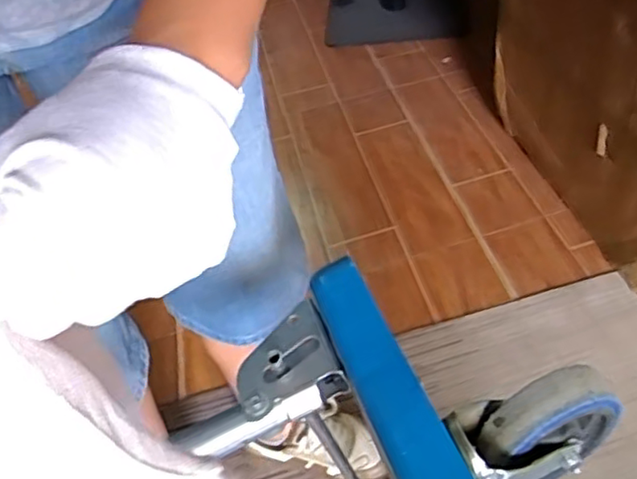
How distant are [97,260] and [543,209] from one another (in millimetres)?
1078

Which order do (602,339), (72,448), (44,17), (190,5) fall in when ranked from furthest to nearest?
(602,339), (44,17), (190,5), (72,448)

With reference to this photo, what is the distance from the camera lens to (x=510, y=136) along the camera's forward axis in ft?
4.246

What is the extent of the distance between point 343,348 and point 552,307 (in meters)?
0.711

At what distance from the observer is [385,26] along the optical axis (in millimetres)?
1779

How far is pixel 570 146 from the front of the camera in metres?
1.036

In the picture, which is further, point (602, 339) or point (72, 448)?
point (602, 339)

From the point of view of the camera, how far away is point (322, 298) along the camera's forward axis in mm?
459

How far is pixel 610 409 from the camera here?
43.8 cm

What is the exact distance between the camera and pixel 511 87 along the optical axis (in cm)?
119.7

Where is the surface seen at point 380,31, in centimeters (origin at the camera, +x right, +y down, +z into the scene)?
(19.4, -64.8, 177.6)

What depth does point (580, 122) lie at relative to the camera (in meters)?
0.981

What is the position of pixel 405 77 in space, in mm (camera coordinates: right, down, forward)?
(240, -443, 1561)

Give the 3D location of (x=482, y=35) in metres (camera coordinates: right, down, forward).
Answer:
(0.486, -0.604, 1.652)

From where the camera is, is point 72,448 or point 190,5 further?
point 190,5

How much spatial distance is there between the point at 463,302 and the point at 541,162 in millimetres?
343

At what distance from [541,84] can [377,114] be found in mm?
497

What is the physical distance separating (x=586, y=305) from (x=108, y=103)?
98.3 cm

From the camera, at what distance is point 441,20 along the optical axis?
5.618 feet

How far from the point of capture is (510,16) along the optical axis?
3.641ft

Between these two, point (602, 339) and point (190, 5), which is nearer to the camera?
point (190, 5)

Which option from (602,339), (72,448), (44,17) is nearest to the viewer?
(72,448)

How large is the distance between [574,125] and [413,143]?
17.54 inches
